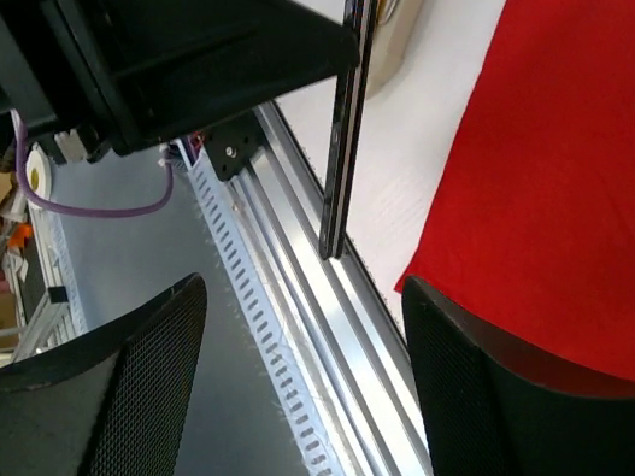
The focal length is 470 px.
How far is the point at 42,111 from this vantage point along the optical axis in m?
0.132

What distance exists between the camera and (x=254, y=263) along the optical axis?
1.434 ft

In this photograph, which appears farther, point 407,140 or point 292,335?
point 292,335

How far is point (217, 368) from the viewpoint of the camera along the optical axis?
1.566 feet

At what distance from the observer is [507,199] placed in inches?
11.08

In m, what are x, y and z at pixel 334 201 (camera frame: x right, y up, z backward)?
(0.007, 0.015, -0.194)

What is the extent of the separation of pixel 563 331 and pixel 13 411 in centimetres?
27.0

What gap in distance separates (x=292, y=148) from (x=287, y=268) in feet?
0.338

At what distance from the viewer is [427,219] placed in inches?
12.52

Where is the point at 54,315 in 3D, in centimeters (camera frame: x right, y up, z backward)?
(-42.6, -12.5, -75.7)

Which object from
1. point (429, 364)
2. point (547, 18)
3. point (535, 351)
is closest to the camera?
point (535, 351)

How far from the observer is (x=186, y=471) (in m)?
0.517

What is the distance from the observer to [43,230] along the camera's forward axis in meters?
0.822

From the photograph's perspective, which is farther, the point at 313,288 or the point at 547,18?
the point at 313,288

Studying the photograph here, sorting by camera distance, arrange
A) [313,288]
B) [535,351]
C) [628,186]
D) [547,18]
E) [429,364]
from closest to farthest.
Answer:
[535,351]
[429,364]
[628,186]
[547,18]
[313,288]

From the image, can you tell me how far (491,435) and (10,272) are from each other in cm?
433.3

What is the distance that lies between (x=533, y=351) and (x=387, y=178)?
259 millimetres

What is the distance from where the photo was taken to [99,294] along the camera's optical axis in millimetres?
664

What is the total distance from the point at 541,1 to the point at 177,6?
22.1 centimetres

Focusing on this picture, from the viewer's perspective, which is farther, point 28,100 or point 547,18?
point 547,18

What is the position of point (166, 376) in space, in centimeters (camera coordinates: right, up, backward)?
(-3.5, -3.2, -10.9)

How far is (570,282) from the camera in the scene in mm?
258

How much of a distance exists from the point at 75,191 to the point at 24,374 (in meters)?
0.747
